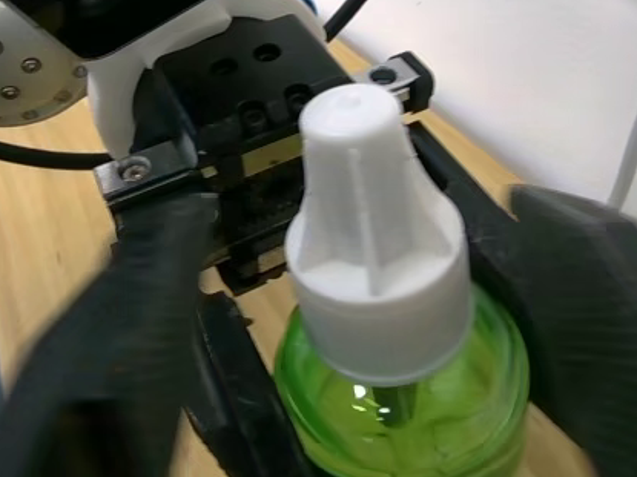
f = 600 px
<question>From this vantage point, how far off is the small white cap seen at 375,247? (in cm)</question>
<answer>8.2 centimeters</answer>
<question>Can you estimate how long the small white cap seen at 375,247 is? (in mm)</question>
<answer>45 millimeters</answer>
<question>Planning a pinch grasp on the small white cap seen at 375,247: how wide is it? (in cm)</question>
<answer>2.5 centimeters</answer>
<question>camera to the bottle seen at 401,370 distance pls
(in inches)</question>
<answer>3.4 inches</answer>
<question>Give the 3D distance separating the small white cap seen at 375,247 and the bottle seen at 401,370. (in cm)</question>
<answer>2.0 centimeters</answer>
